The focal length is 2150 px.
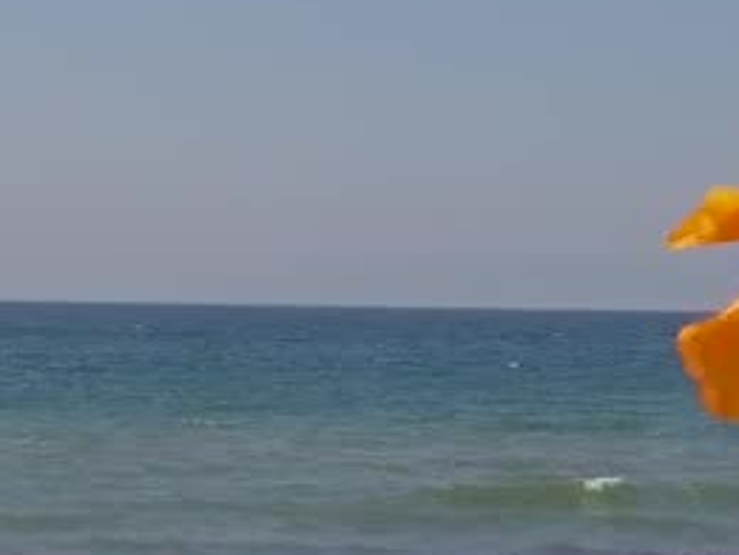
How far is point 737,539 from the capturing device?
973 inches

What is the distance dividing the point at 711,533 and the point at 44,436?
16.5m

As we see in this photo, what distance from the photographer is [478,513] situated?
88.1 ft

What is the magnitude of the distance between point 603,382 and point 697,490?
113ft

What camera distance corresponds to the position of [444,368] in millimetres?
70981

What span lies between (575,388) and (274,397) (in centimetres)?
1038

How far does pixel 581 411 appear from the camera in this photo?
4825cm

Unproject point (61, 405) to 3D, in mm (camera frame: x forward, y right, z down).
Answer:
(47806, -6782, 2825)

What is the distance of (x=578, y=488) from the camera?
29344 millimetres

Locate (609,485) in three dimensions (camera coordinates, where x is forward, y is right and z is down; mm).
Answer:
(29567, 3321, 2871)

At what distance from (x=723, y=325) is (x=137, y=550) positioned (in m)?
20.2

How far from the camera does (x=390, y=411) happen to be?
47.7m

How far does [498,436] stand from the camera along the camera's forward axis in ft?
129

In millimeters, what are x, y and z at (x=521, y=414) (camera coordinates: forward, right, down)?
(46374, 3287, 2950)

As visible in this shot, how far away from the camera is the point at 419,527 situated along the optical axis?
25439mm

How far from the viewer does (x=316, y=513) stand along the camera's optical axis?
26487 millimetres

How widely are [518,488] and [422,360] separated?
4881 centimetres

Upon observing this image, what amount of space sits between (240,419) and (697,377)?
4093 cm
